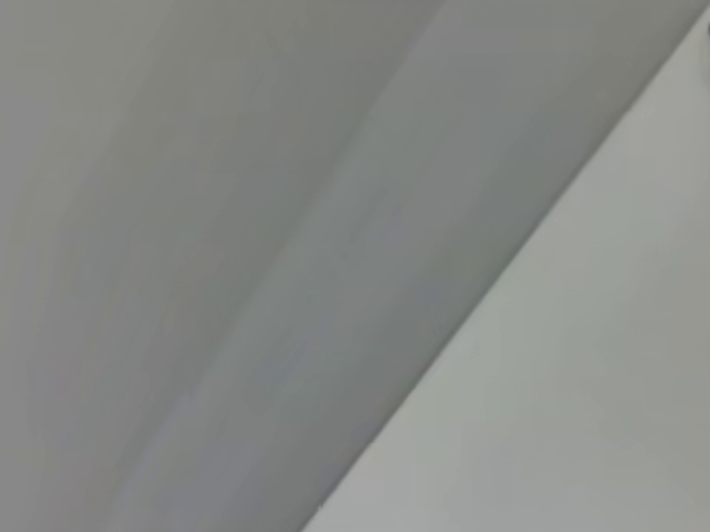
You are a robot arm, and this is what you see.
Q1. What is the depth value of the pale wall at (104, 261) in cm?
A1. Approx. 39.9 cm

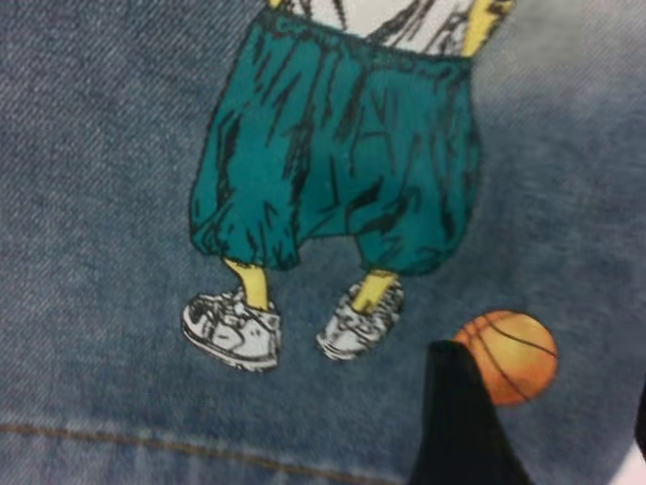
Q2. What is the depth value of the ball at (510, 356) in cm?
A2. Approx. 16.0 cm

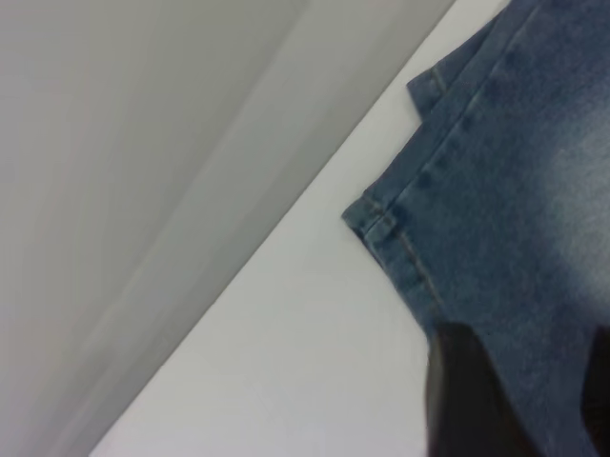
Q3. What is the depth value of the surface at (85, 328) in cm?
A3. Approx. 43.8 cm

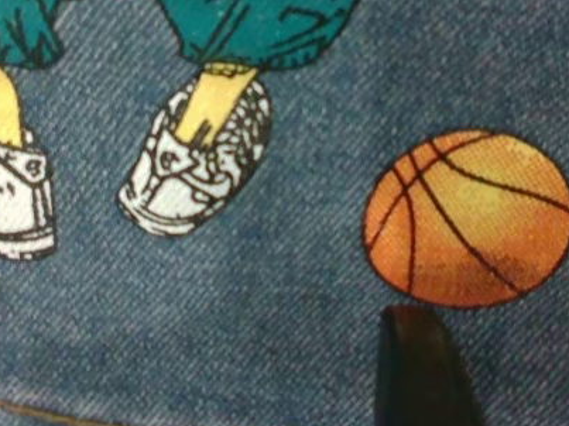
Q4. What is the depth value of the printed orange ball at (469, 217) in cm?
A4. Approx. 12.0 cm

